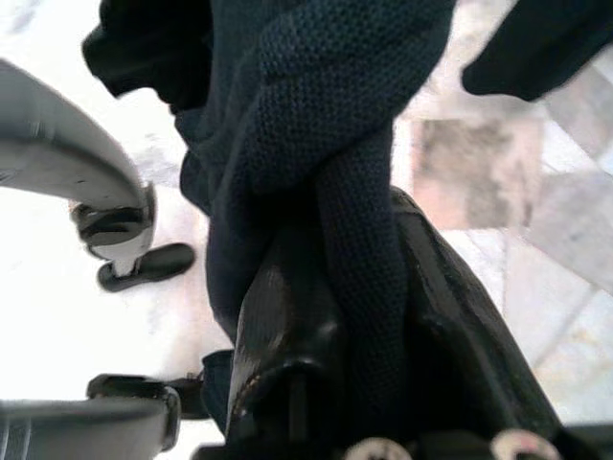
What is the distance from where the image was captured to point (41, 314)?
740 millimetres

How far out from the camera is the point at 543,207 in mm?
906

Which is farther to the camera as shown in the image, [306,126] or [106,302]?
[106,302]

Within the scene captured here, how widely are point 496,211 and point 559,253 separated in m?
0.166

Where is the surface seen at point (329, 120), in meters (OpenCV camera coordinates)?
(0.003, -0.015, 0.055)

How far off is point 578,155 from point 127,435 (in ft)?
3.610

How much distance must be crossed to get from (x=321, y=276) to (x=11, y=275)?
3.032 feet

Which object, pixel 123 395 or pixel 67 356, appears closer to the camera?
pixel 123 395

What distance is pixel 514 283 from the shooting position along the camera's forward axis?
0.843 meters

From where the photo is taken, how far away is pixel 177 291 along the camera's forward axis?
764 mm

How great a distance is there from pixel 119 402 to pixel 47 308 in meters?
0.533

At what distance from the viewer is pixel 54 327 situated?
733 mm

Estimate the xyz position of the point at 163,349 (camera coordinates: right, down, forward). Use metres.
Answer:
(-0.274, 0.236, 0.728)

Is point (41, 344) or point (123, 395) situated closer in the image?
point (123, 395)

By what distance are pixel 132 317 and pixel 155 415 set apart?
1.370 feet

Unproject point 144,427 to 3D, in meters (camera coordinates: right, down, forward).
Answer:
(-0.150, 0.186, 0.351)

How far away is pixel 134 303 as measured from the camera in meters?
0.753

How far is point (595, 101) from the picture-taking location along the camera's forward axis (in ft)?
3.374

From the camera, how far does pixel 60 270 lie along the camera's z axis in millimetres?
771

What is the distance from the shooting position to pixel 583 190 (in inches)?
36.63

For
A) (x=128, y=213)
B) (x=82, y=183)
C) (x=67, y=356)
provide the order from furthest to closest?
(x=67, y=356) → (x=128, y=213) → (x=82, y=183)

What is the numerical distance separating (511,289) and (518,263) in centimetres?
6.5

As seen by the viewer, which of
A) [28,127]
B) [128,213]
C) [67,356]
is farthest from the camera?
[67,356]
